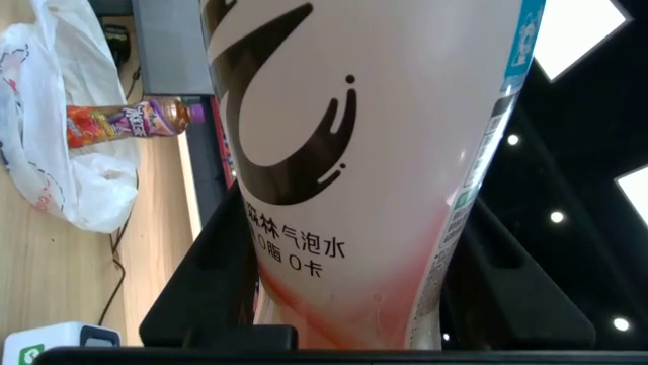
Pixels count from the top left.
[request] how far is the bottle at (375, 151) from the point at (492, 297) in real life
In cm, please. Return JSON.
[reply] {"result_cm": 4.4}
[request] Depth of the point at (412, 192) from the viewer? In cm, please. Return JSON.
[reply] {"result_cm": 6.2}
[request] Guess how far the bottle at (375, 151) is from the lens. In cm, please. Return JSON.
[reply] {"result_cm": 5.8}
